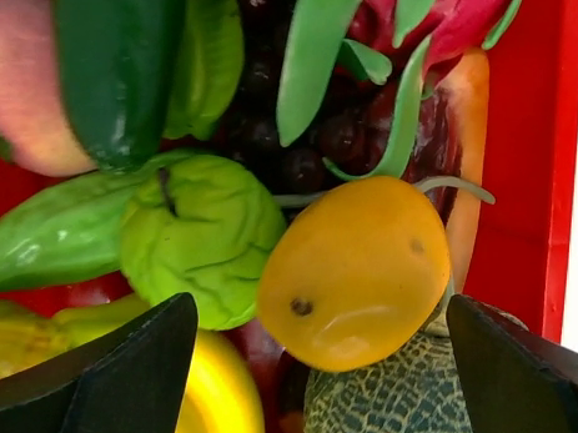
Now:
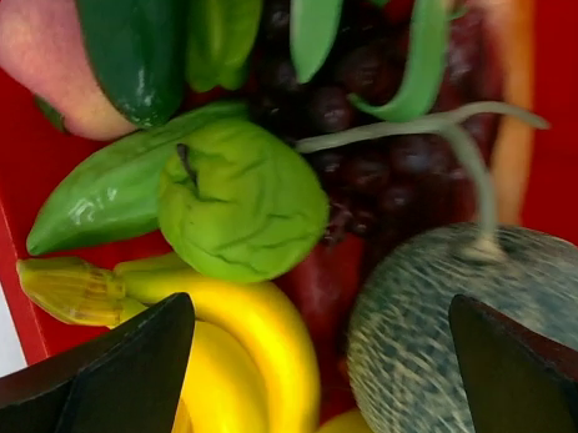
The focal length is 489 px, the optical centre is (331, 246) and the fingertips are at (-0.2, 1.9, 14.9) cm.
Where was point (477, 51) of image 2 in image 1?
[437, 129]
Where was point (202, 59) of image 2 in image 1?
[178, 109]
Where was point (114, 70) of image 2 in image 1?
[91, 114]
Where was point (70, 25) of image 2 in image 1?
[40, 59]
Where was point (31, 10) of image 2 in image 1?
out of view
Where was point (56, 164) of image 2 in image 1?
out of view
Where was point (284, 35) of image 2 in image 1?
[266, 96]
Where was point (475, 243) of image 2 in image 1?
[437, 316]
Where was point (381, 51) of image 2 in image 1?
[355, 122]
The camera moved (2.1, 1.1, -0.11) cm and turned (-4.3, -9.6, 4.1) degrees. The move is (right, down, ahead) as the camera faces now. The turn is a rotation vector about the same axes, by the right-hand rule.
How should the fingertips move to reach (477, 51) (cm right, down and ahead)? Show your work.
Same point in image 1: (437, 129)
Lens distortion: small
Without the rotation = (437, 129) rotated by (4.3, 9.6, -4.1) degrees = (519, 71)
Disparity in x = 519 - 477 = 42 px
Pixels from centre = 519 - 331 = 188 px
Depth = (focal length · move right - pixels from centre · move ahead) / disparity = (489 · 2.1 - 188 · (-0.11)) / 42 = (1026.9 - (-20.68)) / 42 = 1047.58 / 42 = 24.9 cm
Right of the camera = (x - centre x) · depth / focal length = (477 - 331) · 24.9 / 489 = 7.4 cm
Down from the camera = (y - centre y) · depth / focal length = (51 - 246) · 24.9 / 489 = -9.9 cm
From the fingertips = (right, down, depth) - fingertips = (7.4, -9.9, 24.9) - (-0.2, 1.9, 14.9) = (7.6, -11.8, 10.0) cm
Between the fingers? no
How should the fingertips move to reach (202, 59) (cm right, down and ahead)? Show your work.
Same point in image 1: (178, 109)
Lens distortion: small
Without the rotation = (178, 109) rotated by (4.3, 9.6, -4.1) degrees = (251, 83)
Disparity in x = 251 - 202 = 49 px
Pixels from centre = 251 - 331 = -80 px
Depth = (focal length · move right - pixels from centre · move ahead) / disparity = (489 · 2.1 - (-80) · (-0.11)) / 49 = (1026.9 - 8.8) / 49 = 1018.1 / 49 = 20.8 cm
Right of the camera = (x - centre x) · depth / focal length = (202 - 331) · 20.8 / 489 = -5.5 cm
Down from the camera = (y - centre y) · depth / focal length = (59 - 246) · 20.8 / 489 = -8.0 cm
From the fingertips = (right, down, depth) - fingertips = (-5.5, -8.0, 20.8) - (-0.2, 1.9, 14.9) = (-5.3, -9.9, 5.9) cm
Between the fingers? no
